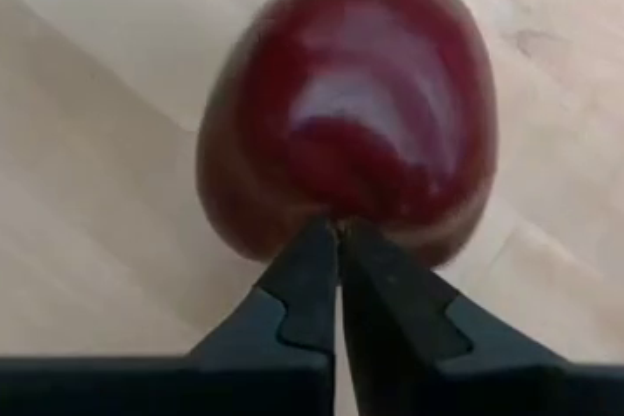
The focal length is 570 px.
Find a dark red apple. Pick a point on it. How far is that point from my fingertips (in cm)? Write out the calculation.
Where the fingertips would meet: pixel (350, 237), depth ≈ 10.9 cm
Dark red apple: pixel (348, 131), depth ≈ 10.9 cm
Ahead = object depth - fingertip depth = 10.9 - 10.9 = 0.0 cm
Right of the fingertips ≈ 0.0 cm
Down from the fingertips ≈ -2.0 cm
Total distance = √(ahead² + right² + down²) = √(0.0² + 0.0² + (-2.0)²) = 2.0 cm
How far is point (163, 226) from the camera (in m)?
0.190
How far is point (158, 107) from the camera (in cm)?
19.9
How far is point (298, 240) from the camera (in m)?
0.092
